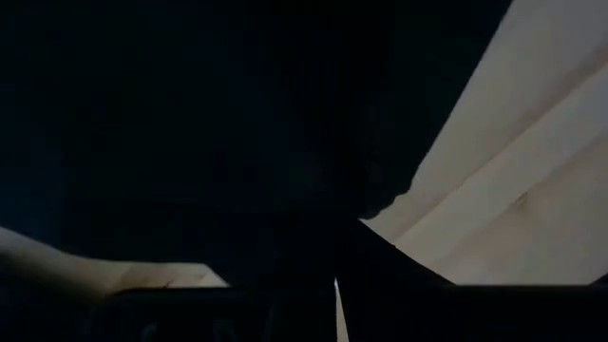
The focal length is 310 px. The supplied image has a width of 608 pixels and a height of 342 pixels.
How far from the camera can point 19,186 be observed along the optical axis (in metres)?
0.17

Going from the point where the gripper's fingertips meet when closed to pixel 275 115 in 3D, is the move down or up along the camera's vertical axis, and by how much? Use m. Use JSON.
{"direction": "up", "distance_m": 0.049}

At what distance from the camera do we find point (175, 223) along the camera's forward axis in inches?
7.25

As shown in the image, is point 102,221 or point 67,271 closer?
point 102,221

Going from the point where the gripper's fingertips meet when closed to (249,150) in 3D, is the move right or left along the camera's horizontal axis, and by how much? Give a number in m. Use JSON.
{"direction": "left", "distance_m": 0.041}

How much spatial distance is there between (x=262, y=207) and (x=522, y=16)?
0.607ft

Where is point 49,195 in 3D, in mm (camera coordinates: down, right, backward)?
(12, -144, -170)

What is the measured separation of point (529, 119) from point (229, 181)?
20.0 centimetres

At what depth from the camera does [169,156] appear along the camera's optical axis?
0.17 m

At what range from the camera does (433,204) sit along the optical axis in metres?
0.23

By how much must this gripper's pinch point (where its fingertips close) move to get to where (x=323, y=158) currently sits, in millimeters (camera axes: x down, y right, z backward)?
(-28, -1, -62)

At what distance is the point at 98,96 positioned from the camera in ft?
0.49

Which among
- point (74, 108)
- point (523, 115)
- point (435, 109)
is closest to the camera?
point (74, 108)

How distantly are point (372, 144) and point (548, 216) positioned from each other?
181 mm

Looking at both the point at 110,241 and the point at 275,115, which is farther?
the point at 110,241

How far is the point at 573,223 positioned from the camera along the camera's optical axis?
0.26 meters

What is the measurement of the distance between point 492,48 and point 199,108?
6.71 inches

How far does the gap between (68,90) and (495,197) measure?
0.28 meters

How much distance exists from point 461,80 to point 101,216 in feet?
0.73

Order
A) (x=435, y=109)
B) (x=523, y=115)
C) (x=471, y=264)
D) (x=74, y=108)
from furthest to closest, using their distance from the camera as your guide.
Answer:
(x=471, y=264), (x=523, y=115), (x=435, y=109), (x=74, y=108)

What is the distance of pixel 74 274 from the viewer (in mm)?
213

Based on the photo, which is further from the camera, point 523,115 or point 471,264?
point 471,264

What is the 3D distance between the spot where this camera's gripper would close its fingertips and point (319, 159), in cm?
6.8

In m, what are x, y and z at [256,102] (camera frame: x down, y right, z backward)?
(-0.036, -0.025, -0.156)

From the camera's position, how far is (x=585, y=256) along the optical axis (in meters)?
0.28

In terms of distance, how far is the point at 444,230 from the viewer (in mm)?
240

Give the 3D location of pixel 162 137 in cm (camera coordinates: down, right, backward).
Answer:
(-1.9, -7.5, -16.1)
